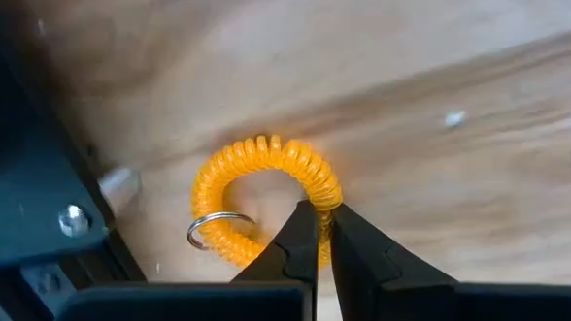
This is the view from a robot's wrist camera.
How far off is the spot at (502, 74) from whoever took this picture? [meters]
~0.079 meters
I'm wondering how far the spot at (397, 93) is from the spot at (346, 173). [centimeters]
~2.8 centimeters
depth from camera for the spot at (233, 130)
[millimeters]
~98 millimeters
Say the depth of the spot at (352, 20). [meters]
~0.081 meters
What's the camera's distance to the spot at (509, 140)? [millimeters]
~85 millimeters
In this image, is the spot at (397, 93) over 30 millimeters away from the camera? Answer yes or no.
Yes
